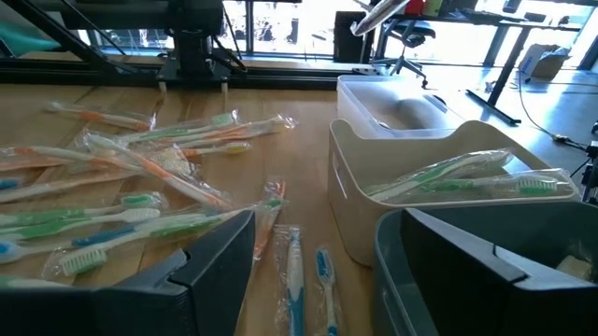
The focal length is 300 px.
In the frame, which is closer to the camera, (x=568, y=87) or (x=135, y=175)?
(x=135, y=175)

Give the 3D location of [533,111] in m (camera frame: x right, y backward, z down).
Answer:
(2.118, -2.793, -0.525)

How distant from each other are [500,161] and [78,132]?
1.680 ft

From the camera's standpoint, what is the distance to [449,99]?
293.3 cm

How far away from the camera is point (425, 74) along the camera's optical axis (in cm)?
343.6

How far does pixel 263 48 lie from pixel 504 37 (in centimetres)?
276.3

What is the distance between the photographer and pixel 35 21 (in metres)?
0.474

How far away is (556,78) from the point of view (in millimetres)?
3707

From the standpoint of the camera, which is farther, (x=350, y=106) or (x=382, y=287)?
(x=350, y=106)

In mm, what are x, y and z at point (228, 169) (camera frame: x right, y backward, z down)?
(-91, -362, 2)

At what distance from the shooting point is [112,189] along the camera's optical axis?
1.036 feet

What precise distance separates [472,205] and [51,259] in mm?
330

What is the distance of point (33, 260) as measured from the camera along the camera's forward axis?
238 millimetres

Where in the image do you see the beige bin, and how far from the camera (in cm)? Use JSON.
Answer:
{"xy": [374, 205], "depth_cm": 22.0}

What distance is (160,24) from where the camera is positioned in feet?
1.702

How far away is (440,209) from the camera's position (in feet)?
0.721

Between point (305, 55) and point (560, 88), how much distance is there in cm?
298.3

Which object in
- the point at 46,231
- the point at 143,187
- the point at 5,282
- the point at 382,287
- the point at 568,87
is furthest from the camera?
the point at 568,87
